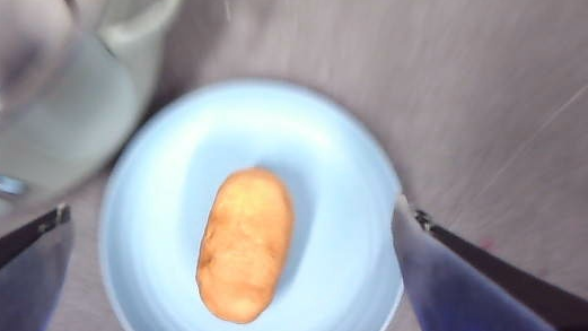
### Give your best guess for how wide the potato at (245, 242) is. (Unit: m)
About 0.052 m

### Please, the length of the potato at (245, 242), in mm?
About 93 mm

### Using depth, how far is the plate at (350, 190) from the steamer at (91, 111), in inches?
About 7.2 in

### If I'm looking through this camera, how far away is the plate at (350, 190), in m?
About 0.355 m

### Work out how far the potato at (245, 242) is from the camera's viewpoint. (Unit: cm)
About 29.8 cm

